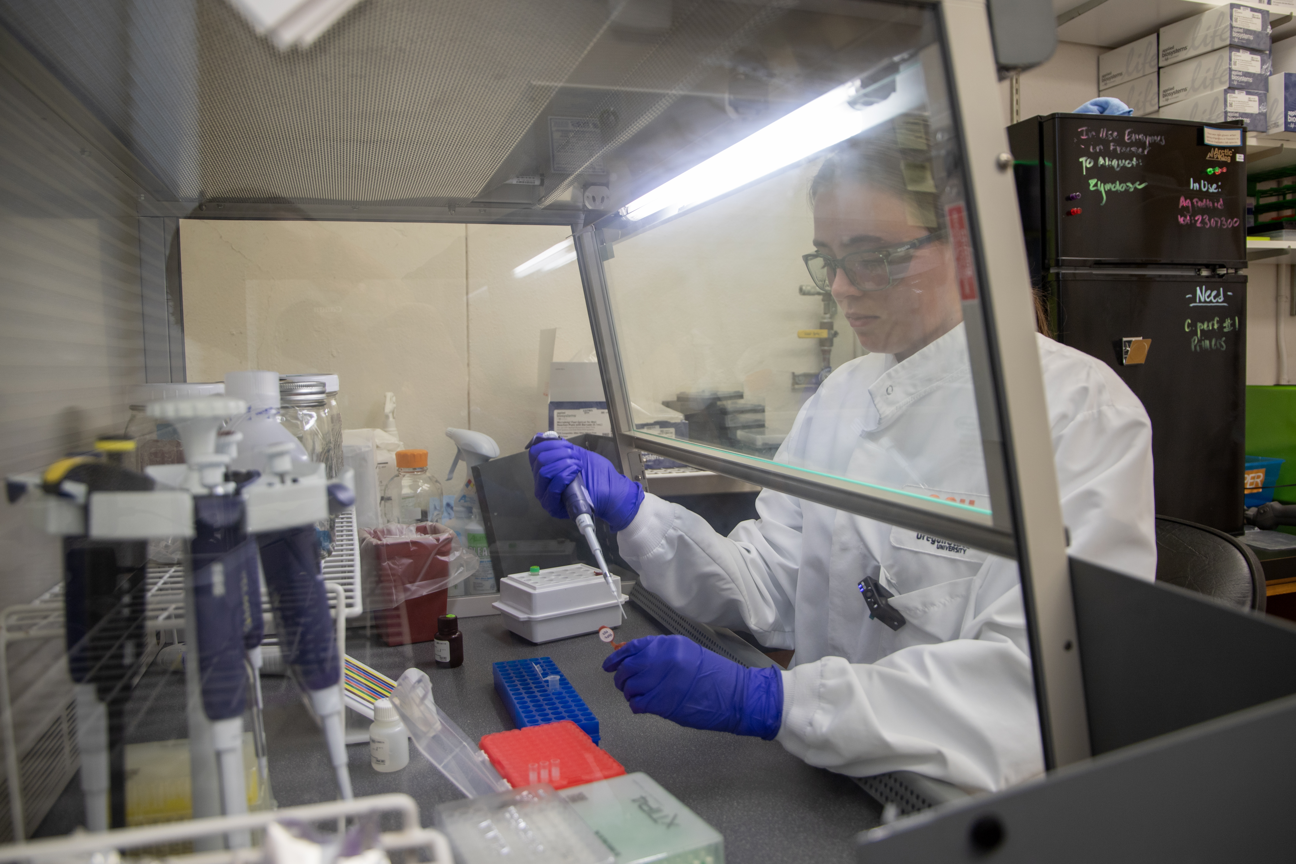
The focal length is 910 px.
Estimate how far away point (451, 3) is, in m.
0.572
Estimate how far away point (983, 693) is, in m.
0.723
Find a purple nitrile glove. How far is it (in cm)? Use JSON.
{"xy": [697, 687], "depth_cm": 75.7}
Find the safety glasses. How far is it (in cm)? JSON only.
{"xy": [867, 266], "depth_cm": 81.3}
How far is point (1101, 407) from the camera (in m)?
0.867
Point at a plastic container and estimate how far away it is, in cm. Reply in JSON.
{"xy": [550, 755], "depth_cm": 69.2}
